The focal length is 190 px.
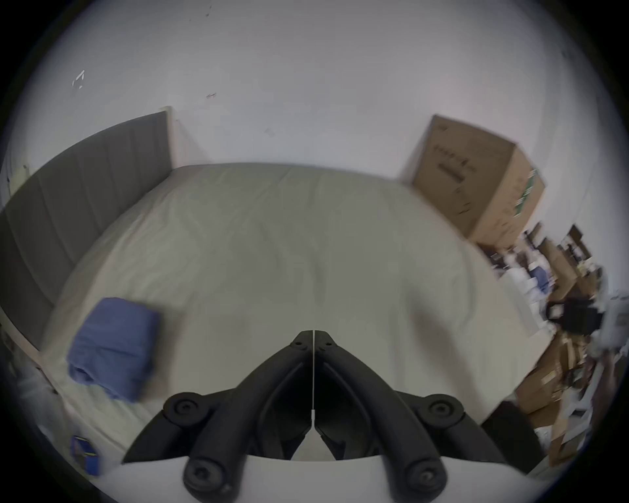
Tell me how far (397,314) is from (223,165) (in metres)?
1.07

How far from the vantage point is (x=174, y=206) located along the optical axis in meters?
0.53

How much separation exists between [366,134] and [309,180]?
0.45 meters

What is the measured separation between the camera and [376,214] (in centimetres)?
66.1

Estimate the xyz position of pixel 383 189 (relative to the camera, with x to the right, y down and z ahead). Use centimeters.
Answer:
(35.8, -33.1, 90.0)

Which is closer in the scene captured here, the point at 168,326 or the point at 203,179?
the point at 168,326

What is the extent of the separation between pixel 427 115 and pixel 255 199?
1081 mm

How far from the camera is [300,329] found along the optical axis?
0.30m

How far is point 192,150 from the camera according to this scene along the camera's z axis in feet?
2.69

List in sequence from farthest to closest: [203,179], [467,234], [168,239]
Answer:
[203,179] > [467,234] > [168,239]

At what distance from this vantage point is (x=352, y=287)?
0.39 meters

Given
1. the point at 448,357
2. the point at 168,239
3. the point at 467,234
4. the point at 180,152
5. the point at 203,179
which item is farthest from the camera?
the point at 180,152

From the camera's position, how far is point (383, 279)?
0.42 metres

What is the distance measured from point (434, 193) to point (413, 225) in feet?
1.40

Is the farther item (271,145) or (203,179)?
(271,145)

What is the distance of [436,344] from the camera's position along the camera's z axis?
0.30 meters

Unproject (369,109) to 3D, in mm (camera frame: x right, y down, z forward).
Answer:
(288, -759, 774)

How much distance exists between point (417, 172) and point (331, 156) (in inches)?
22.89

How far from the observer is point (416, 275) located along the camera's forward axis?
1.464 ft

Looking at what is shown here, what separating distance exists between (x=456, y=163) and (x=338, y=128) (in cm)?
64.1

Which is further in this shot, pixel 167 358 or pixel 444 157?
pixel 444 157

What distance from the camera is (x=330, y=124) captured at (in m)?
0.83

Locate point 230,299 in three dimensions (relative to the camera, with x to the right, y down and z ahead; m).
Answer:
(-0.159, 0.089, 0.320)
